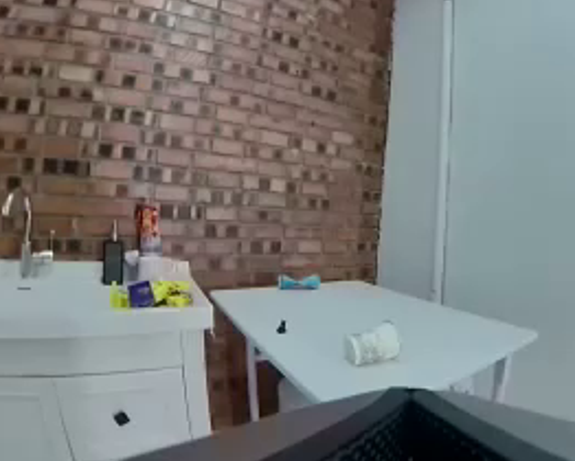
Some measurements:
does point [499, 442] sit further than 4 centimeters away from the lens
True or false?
true
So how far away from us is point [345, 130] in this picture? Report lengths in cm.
~144.7 centimeters
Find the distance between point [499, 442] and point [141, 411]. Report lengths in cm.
~87.0 centimeters
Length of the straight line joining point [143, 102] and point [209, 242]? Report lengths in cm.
~53.9 centimeters
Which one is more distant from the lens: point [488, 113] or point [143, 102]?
point [143, 102]
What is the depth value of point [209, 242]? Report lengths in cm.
~126.6 centimeters
